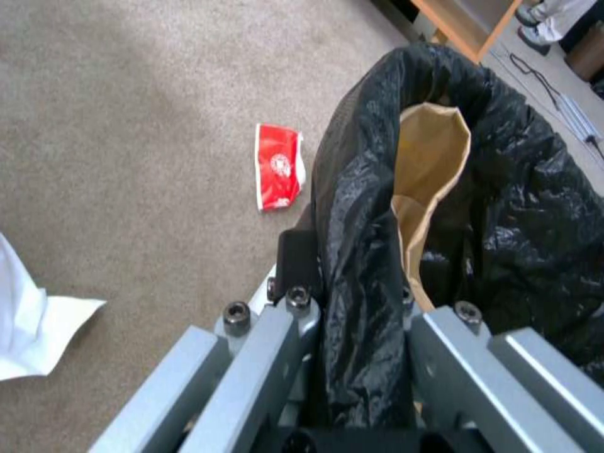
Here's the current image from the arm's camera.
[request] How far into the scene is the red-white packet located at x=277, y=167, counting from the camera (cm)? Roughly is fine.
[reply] Roughly 61 cm from the viewpoint.
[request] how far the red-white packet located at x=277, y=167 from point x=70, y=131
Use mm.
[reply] About 351 mm apart.
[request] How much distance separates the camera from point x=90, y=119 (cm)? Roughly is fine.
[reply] I'd say 52 cm.
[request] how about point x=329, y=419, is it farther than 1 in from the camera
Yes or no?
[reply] yes
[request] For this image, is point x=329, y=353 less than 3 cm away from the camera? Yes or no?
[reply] no
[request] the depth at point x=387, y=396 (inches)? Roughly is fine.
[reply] Looks like 3 in.
